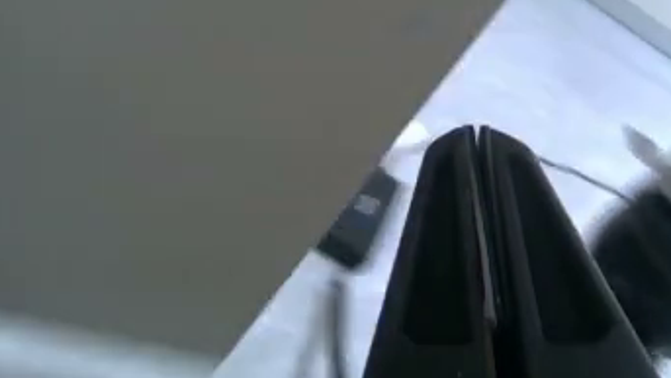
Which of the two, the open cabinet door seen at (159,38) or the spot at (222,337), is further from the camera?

The spot at (222,337).

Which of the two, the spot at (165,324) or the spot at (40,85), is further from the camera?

The spot at (165,324).

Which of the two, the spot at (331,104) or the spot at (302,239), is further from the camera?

The spot at (302,239).

